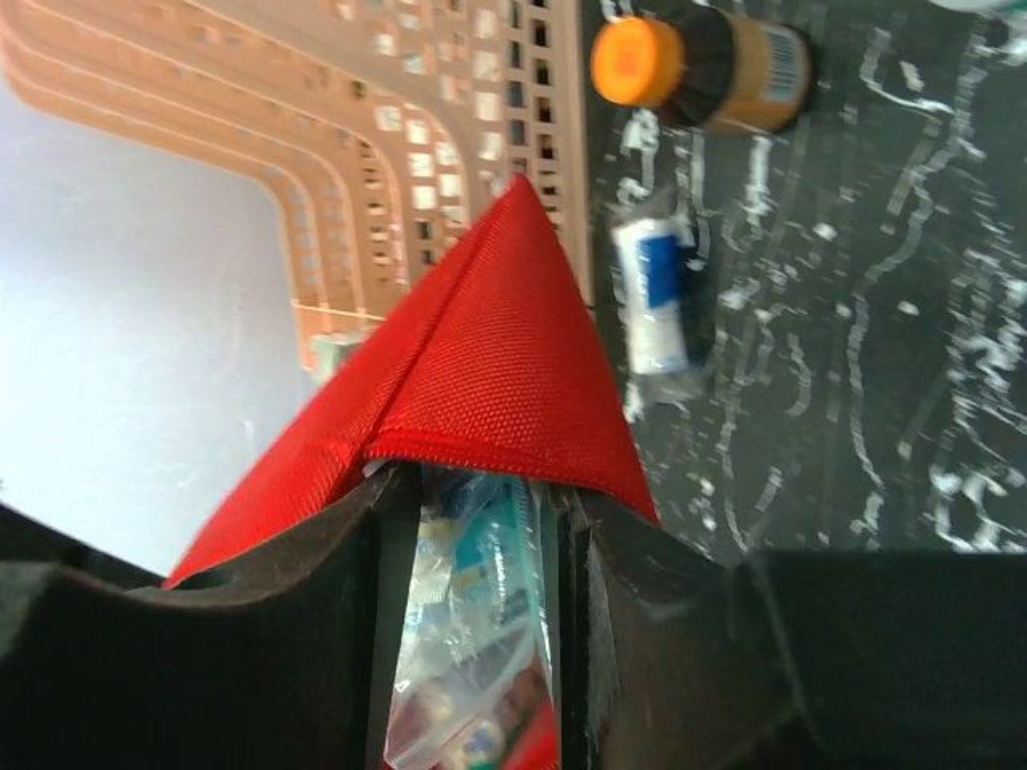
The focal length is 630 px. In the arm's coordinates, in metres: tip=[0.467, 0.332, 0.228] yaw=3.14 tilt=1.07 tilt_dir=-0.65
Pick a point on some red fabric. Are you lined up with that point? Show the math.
Red fabric: pixel (487, 376)
Spot straight below the gripper: (480, 461)
Gap right in the image ≈ 0.009 m
Gap up in the image ≈ 0.024 m
Image right, in the arm's axes = (cos(yaw), sin(yaw)) = (cos(3.14), sin(3.14)) = (-1.000, 0.002)
Image up, in the arm's axes = (-sin(yaw), cos(yaw)) = (-0.002, -1.000)
Move = gap right · image right + gap up · image up = 0.009 · (-1.000, 0.002) + 0.024 · (-0.002, -1.000) = (-0.009, -0.024) m
Target = tip + move = (0.467, 0.332) + (-0.009, -0.024) = (0.458, 0.308) m
Distance to move = √((-0.009)² + (-0.024)²) = 0.026 m
Lined up (within 0.02 m)? 0.026 ≥ 0.02, so no
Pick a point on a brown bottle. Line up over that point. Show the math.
Brown bottle: pixel (726, 72)
Spot straight below the gripper: (480, 461)
Gap right in the image ≈ -0.049 m (measured parallel to the ground, though from here the point appears right of the landing spot)
Gap up in the image ≈ 0.102 m
Image right, in the arm's axes = (cos(yaw), sin(yaw)) = (cos(3.14), sin(3.14)) = (-1.000, 0.002)
Image up, in the arm's axes = (-sin(yaw), cos(yaw)) = (-0.002, -1.000)
Move = gap right · image right + gap up · image up = -0.049 · (-1.000, 0.002) + 0.102 · (-0.002, -1.000) = (0.049, -0.102) m
Target = tip + move = (0.467, 0.332) + (0.049, -0.102) = (0.516, 0.230) m
Distance to move = √(0.049² + (-0.102)²) = 0.113 m
Lined up to begin with (within 0.02 m)? 0.113 ≥ 0.02, so no
